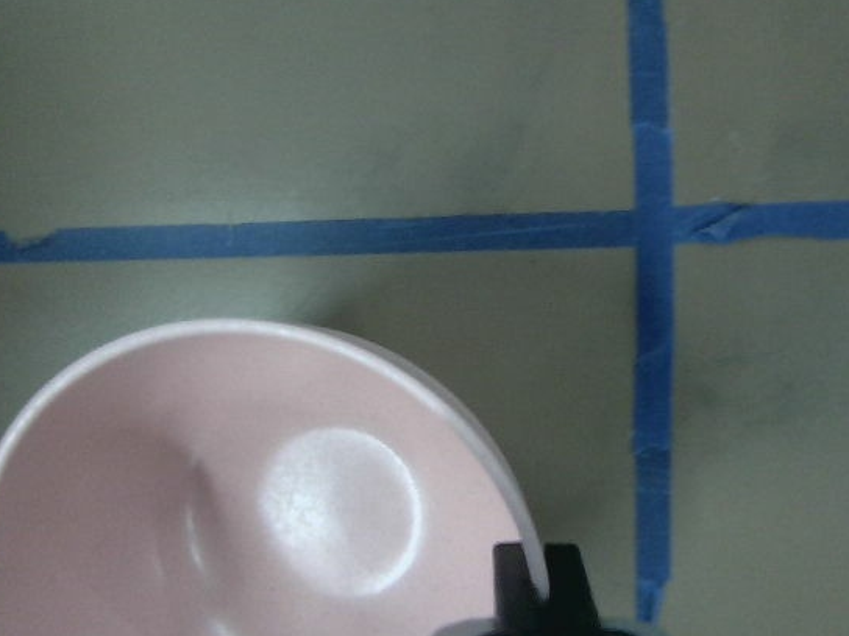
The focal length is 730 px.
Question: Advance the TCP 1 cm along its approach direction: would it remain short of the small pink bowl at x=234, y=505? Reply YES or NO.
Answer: YES.

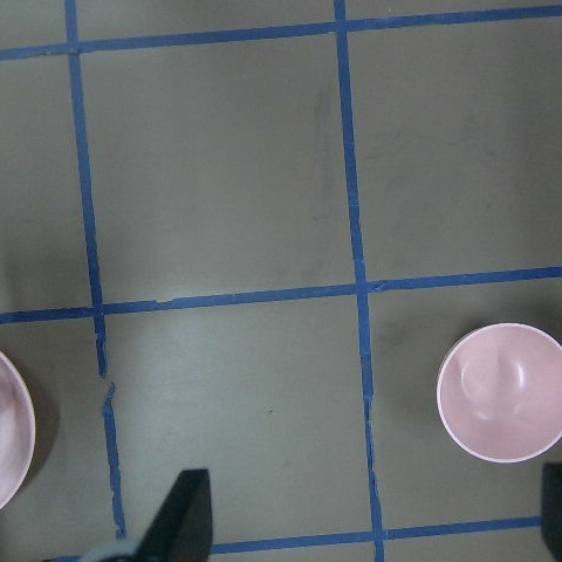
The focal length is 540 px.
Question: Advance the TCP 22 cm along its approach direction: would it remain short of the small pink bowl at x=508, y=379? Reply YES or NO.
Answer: YES.

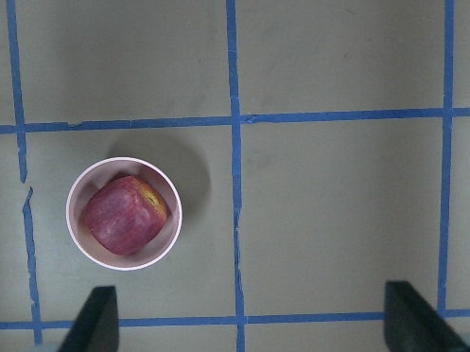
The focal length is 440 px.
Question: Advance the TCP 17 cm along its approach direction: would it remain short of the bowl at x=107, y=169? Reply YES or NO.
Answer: YES.

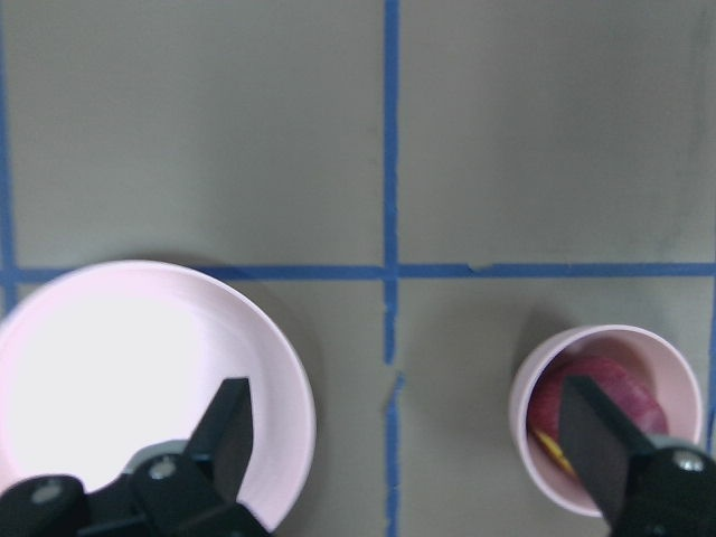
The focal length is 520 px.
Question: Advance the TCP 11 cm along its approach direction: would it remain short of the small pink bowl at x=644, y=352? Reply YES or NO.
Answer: YES.

